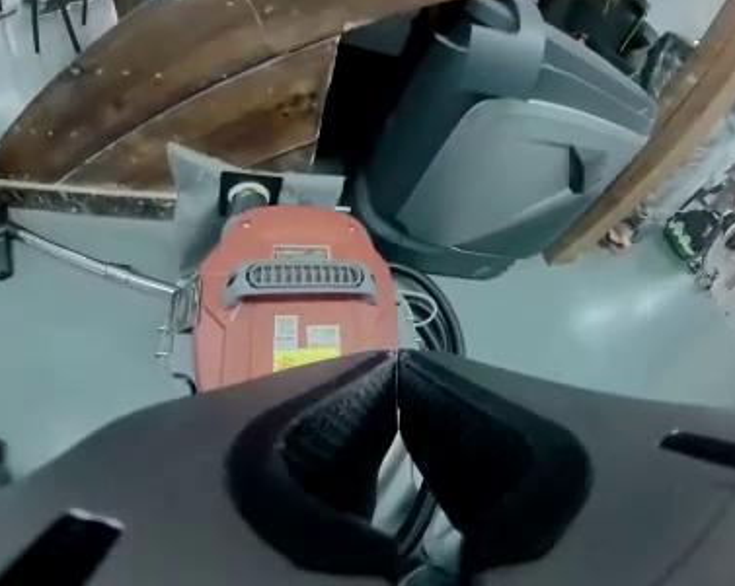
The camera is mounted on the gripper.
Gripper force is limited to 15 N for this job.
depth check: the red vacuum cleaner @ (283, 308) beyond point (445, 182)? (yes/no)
no
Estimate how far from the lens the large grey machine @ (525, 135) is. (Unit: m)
0.449 metres
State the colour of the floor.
Pale grey-blue
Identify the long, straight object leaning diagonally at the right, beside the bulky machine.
It is a brown wooden beam or post.
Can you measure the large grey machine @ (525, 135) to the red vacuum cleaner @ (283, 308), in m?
0.508 metres
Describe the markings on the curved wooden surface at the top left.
It has dark and light brown patches, scattered pale specks and thin curved lines.
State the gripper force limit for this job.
15 N
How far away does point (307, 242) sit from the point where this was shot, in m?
0.317 metres
